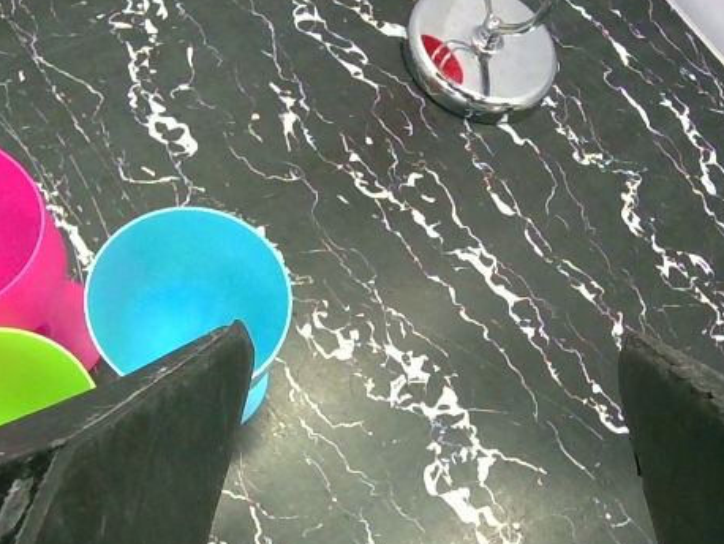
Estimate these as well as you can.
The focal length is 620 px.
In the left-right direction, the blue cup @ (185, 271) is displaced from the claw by 5.1 inches left.
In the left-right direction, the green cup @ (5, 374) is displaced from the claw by 6.9 inches left.
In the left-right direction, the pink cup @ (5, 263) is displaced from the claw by 9.2 inches left.
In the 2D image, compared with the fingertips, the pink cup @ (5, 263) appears higher.
